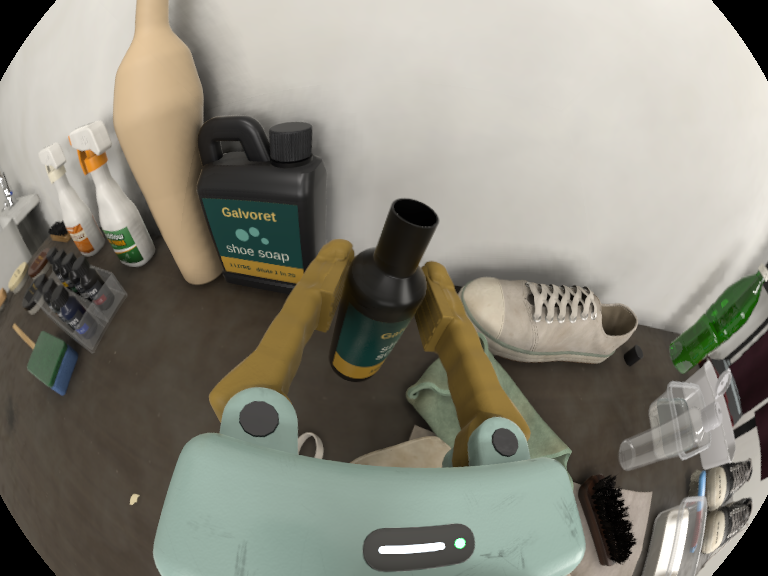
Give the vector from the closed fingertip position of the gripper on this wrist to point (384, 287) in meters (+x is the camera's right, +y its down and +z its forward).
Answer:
(0.001, 0.006, -0.031)

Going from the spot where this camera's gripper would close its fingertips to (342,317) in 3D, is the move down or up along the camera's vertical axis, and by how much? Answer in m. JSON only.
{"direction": "down", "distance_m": 0.021}

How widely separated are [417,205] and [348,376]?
0.116m

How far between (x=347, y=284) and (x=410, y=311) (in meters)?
0.030

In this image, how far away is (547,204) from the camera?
23.2 centimetres

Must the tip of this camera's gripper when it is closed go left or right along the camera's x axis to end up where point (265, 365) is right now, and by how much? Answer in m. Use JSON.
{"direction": "left", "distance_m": 0.031}

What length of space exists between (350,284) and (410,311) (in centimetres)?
2.8

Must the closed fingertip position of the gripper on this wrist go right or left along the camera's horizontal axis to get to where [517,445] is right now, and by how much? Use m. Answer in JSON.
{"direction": "right", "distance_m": 0.038}

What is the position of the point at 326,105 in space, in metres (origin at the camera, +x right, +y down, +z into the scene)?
(-0.050, -0.160, 0.188)

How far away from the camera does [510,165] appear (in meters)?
0.210

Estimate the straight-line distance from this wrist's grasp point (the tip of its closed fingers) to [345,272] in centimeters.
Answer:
2.7

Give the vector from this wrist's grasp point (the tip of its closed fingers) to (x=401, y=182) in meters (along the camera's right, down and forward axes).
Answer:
(0.018, -0.097, 0.106)

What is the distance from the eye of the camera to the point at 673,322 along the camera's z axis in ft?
1.110

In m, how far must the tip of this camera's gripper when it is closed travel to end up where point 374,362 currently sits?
0.050

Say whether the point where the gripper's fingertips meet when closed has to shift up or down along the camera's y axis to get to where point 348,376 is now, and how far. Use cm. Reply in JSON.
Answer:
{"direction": "down", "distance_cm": 6.4}

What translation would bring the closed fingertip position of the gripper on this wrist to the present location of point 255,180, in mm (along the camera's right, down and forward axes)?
(-105, -82, 50)

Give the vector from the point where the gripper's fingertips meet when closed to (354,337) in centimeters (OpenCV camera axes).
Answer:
(-1.4, 3.0, -0.9)

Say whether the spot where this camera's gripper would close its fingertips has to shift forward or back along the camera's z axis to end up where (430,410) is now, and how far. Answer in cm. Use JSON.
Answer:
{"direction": "forward", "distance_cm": 7.4}

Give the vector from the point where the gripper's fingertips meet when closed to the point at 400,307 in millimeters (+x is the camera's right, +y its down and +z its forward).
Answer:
(7, 14, -29)

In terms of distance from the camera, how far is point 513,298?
265 millimetres
